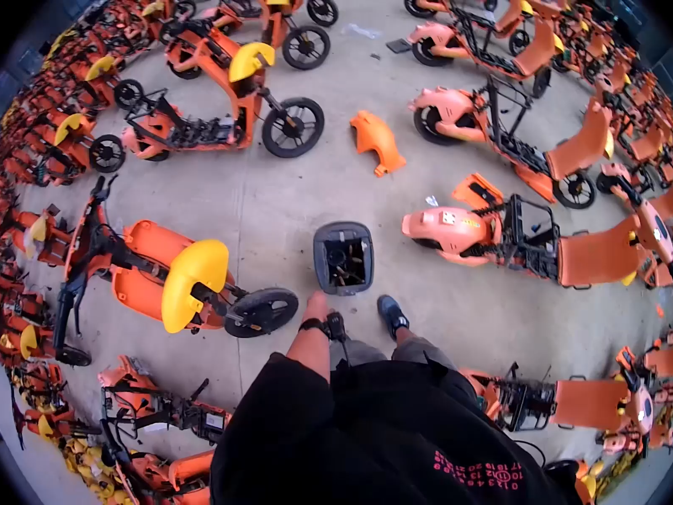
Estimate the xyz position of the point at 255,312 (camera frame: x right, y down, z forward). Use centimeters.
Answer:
(-36.7, 26.9, 110.4)

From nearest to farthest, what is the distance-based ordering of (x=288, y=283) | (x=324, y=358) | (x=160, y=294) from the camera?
(x=324, y=358), (x=160, y=294), (x=288, y=283)

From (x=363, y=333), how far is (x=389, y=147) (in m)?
0.986

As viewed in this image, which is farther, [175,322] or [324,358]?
[175,322]

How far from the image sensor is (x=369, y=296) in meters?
1.353

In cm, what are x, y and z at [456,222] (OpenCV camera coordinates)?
(50.5, -12.8, 100.6)

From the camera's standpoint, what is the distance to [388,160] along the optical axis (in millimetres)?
1355

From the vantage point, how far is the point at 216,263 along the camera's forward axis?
0.707 metres

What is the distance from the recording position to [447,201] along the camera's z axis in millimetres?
1403

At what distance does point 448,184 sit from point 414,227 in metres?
0.554

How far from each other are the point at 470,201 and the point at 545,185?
735 mm

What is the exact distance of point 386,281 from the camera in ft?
4.538

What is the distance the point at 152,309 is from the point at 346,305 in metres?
0.946

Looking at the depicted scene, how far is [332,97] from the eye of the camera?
1.481 meters

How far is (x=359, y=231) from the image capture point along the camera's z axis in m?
1.062

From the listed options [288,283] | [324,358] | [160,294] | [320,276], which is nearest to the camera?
[324,358]

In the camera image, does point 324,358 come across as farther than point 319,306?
No

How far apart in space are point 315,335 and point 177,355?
1.224m

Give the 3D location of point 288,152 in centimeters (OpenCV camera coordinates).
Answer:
(-28.3, -58.5, 142.6)

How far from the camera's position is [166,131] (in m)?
1.280

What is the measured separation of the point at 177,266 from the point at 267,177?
3.102 ft

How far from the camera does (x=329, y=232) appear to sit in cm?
105.7
